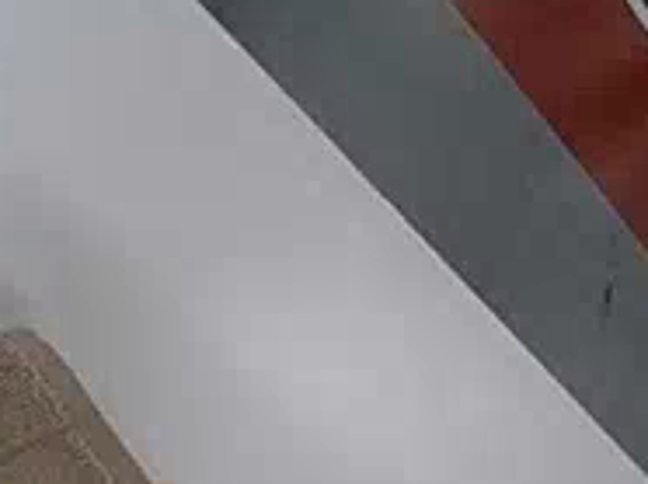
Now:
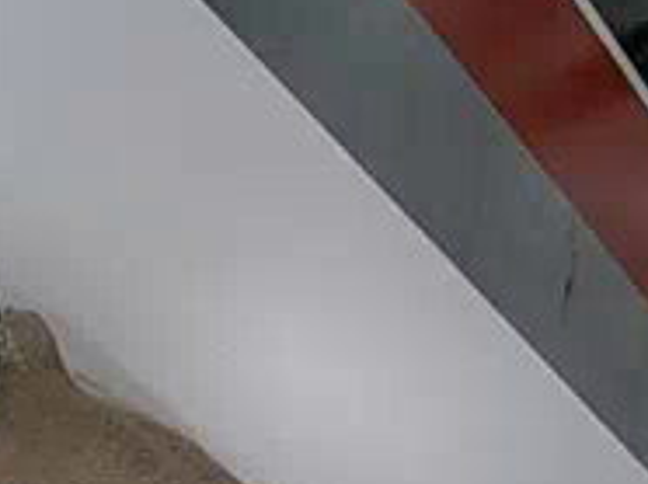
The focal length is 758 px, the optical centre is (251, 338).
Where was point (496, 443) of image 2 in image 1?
[483, 456]
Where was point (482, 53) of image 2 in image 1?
[523, 52]
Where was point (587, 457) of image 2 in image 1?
[588, 474]
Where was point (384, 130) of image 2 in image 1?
[418, 129]
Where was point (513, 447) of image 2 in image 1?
[503, 461]
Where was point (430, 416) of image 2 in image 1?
[407, 424]
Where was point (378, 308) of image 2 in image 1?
[351, 306]
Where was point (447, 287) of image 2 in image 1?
[434, 286]
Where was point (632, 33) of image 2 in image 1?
out of view
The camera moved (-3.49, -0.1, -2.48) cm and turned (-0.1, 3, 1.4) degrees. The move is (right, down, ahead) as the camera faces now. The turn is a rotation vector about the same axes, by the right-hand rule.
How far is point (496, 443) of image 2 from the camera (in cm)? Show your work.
In image 1: (483, 456)
Lens distortion: small
Without the rotation = (483, 456) rotated by (0.1, -3, -1.4) degrees = (443, 448)
Parallax in x = 443 - 496 = -53 px
Pixels from centre = 443 - 251 = 192 px
Depth = (focal length * move right - pixels from centre * move ahead) / parallax = (758 * (-3.49) - 192 * (-2.48)) / (-53) = (-2645.42 - (-476.16)) / (-53) = -2169.26 / (-53) = 40.9 cm
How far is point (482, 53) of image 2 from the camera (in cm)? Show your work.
In image 1: (523, 52)
Lens distortion: small
Without the rotation = (523, 52) rotated by (0.1, -3, -1.4) degrees = (472, 49)
Parallax in x = 472 - 482 = -10 px
Pixels from centre = 472 - 251 = 221 px
Depth = (focal length * move right - pixels from centre * move ahead) / parallax = (758 * (-3.49) - 221 * (-2.48)) / (-10) = (-2645.42 - (-548.08)) / (-10) = -2097.34 / (-10) = 209.7 cm
